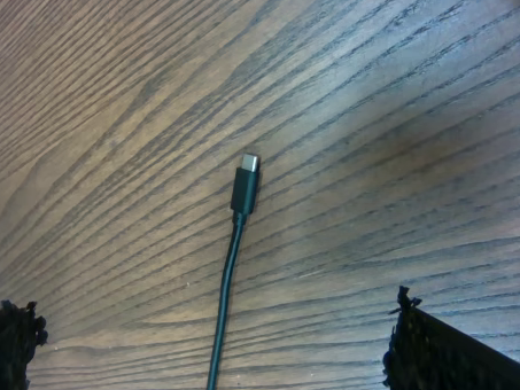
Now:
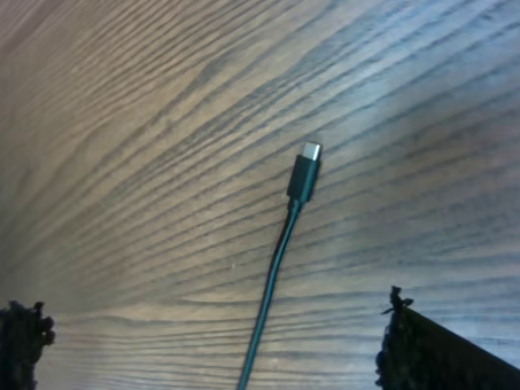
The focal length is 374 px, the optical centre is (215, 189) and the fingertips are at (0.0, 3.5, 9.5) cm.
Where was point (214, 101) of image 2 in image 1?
[154, 120]
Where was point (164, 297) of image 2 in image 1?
[125, 322]
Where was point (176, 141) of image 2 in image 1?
[122, 162]
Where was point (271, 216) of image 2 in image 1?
[220, 230]
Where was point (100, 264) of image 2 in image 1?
[59, 293]
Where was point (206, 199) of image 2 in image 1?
[155, 218]
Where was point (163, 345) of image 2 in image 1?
[128, 372]
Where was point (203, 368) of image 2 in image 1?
out of view
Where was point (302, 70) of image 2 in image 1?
[234, 84]
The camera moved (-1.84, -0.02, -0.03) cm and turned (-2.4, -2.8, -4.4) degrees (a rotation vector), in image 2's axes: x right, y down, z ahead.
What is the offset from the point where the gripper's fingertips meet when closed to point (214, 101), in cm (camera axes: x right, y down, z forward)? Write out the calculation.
Same point in image 1: (154, 120)
Lens distortion: small
With the camera's turn undone = (154, 120) rotated by (2.4, 2.8, 4.4) degrees = (178, 100)
Parallax in x = 178 - 214 = -36 px
Pixels from centre = 178 - 215 = -37 px
Depth = (focal length · move right - pixels from centre · move ahead) / parallax = (374 · (-1.84) - (-37) · (-0.03)) / (-36) = (-688.16 - 1.11) / (-36) = -689.27 / (-36) = 19.1 cm
Right of the camera = (x - centre x) · depth / focal length = (214 - 215) · 19.1 / 374 = -0.1 cm
Down from the camera = (y - centre y) · depth / focal length = (101 - 189) · 19.1 / 374 = -4.5 cm
Offset = (right, down, depth) - fingertips = (-0.1, -4.5, 19.1) - (0.0, 3.5, 9.5) = (-0.1, -8.0, 9.6) cm
Would the fingertips close on that exact spot? no
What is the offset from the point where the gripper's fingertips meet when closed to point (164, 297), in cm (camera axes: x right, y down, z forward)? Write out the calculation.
Same point in image 1: (125, 322)
Lens distortion: small
With the camera's turn undone = (125, 322) rotated by (2.4, 2.8, 4.4) degrees = (136, 297)
Parallax in x = 136 - 164 = -28 px
Pixels from centre = 136 - 215 = -79 px
Depth = (focal length · move right - pixels from centre · move ahead) / parallax = (374 · (-1.84) - (-79) · (-0.03)) / (-28) = (-688.16 - 2.37) / (-28) = -690.53 / (-28) = 24.7 cm
Right of the camera = (x - centre x) · depth / focal length = (164 - 215) · 24.7 / 374 = -3.4 cm
Down from the camera = (y - centre y) · depth / focal length = (297 - 189) · 24.7 / 374 = 7.1 cm
Offset = (right, down, depth) - fingertips = (-3.4, 7.1, 24.7) - (0.0, 3.5, 9.5) = (-3.4, 3.6, 15.2) cm
Would the fingertips close on that exact spot? no
